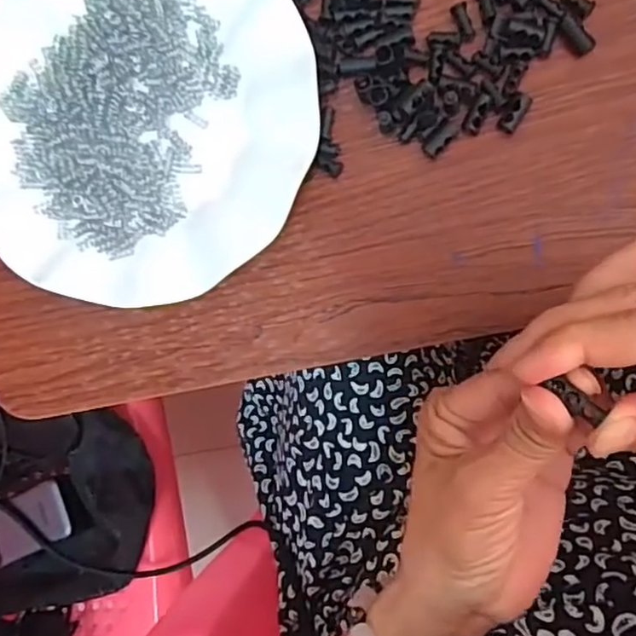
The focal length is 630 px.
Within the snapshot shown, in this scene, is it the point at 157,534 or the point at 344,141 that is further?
the point at 157,534

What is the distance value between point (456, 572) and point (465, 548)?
0.014 metres

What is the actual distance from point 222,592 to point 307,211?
0.278m

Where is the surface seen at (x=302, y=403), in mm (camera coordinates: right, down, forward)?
(-11, 61, 455)

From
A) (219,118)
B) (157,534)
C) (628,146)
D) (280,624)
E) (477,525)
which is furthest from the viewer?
(157,534)

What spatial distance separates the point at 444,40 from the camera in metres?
0.305

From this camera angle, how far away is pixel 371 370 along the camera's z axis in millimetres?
425

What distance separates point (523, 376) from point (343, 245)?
0.140 meters

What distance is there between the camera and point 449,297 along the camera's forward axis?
31.2cm

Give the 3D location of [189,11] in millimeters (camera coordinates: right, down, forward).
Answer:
(-64, -154, 326)

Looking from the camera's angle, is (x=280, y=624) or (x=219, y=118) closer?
(x=219, y=118)

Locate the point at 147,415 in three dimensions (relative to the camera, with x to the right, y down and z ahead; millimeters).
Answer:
(-155, 90, 594)

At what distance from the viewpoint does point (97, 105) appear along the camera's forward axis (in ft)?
1.105

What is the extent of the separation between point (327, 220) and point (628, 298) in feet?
0.531

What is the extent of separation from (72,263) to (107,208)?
0.110 feet

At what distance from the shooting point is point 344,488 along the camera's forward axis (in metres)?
0.423

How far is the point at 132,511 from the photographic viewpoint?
0.574 meters

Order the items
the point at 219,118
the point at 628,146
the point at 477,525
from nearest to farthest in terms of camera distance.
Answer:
the point at 477,525
the point at 628,146
the point at 219,118

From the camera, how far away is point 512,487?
0.224m

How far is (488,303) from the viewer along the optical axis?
309 millimetres

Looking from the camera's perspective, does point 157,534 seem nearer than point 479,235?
No

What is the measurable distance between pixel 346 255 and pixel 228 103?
0.098m

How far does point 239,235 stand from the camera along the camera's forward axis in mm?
319
